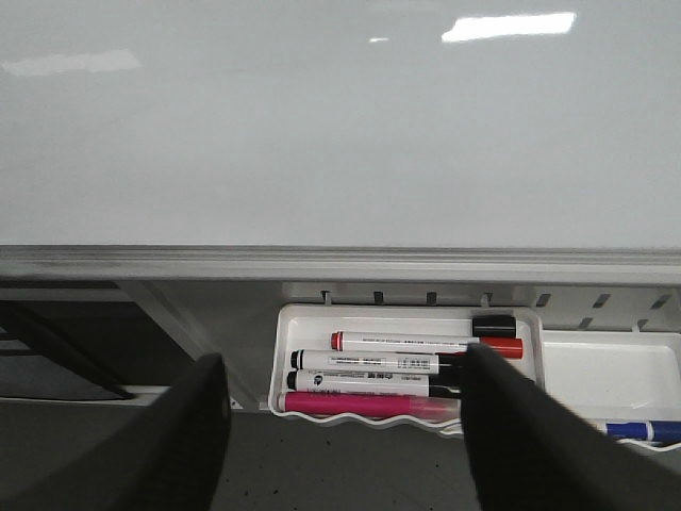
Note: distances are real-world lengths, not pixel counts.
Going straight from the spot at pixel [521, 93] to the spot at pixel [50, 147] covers 0.228 meters.
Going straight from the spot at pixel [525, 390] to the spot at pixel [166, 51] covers 0.217 meters.
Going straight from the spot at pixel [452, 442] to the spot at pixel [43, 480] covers 1.001 meters.
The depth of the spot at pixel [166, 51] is 0.239 meters.
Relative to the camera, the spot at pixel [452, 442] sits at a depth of 0.979 meters.
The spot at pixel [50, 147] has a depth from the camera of 0.265 meters.
